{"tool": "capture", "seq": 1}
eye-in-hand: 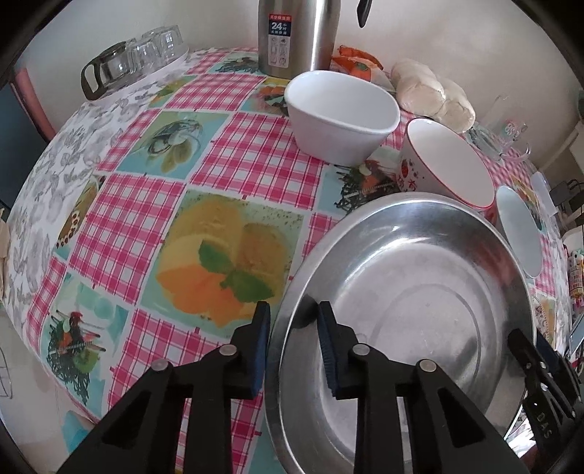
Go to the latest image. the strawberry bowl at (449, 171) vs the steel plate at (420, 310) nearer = the steel plate
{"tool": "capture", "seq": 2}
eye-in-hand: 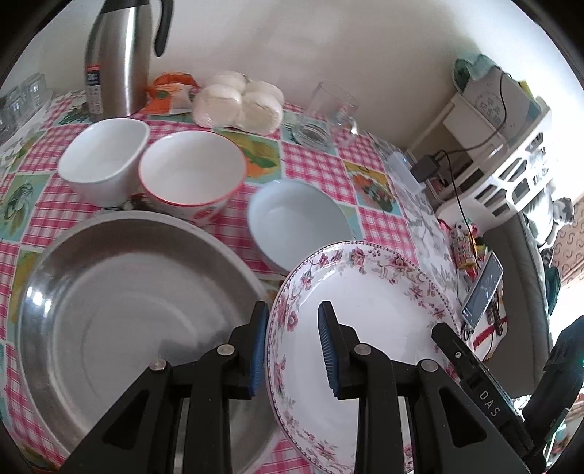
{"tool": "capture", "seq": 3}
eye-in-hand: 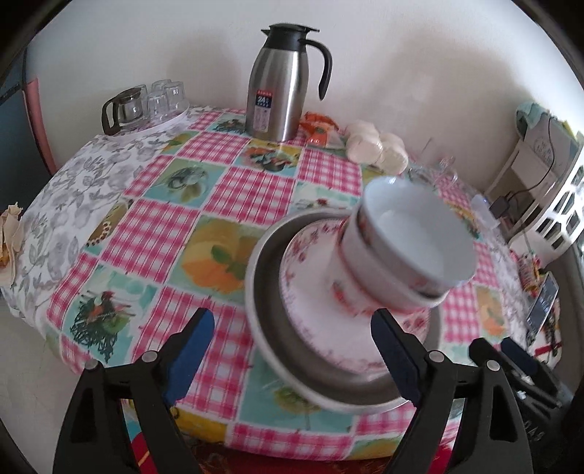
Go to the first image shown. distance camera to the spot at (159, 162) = 205 mm
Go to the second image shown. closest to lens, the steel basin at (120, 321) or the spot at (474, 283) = the steel basin at (120, 321)
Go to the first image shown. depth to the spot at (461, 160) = 183 mm
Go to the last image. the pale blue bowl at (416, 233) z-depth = 176 mm
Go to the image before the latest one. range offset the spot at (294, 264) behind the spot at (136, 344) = 88 mm
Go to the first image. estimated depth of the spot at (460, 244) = 157 mm
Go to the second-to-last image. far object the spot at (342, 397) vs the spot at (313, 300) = the spot at (313, 300)
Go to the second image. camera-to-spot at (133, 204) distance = 211 mm
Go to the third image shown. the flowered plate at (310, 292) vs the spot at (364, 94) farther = the spot at (364, 94)
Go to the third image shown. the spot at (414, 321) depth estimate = 220 mm
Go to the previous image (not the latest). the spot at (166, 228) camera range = 161 mm
